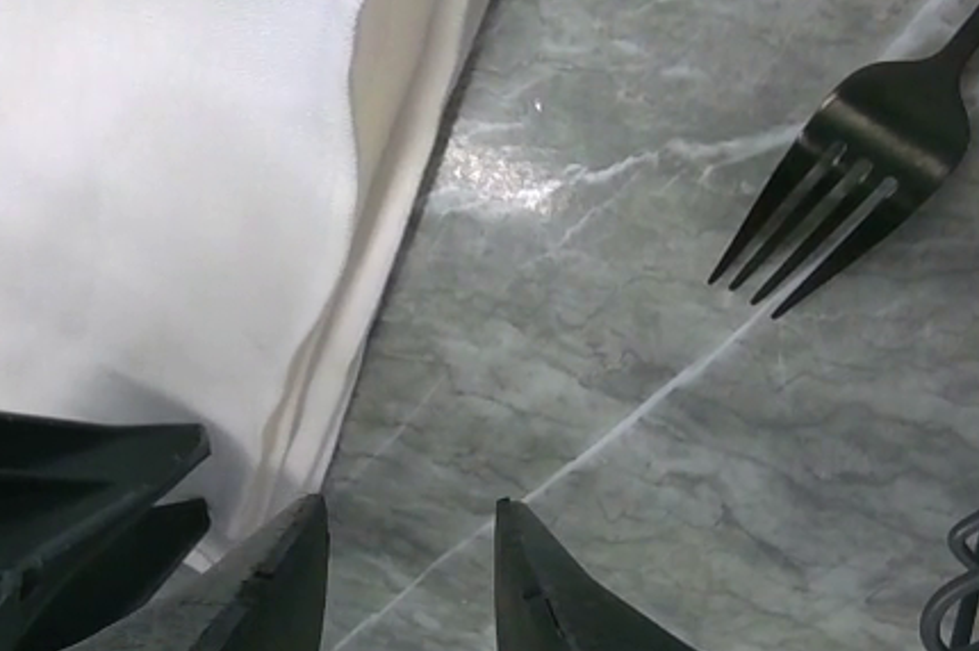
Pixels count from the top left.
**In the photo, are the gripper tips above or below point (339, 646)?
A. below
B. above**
B

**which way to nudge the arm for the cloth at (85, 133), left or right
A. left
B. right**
A

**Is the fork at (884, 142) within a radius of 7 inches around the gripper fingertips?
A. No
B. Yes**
B

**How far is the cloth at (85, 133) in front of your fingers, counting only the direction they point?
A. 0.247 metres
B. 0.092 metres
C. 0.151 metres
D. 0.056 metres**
C

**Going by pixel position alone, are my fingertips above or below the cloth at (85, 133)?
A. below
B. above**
A

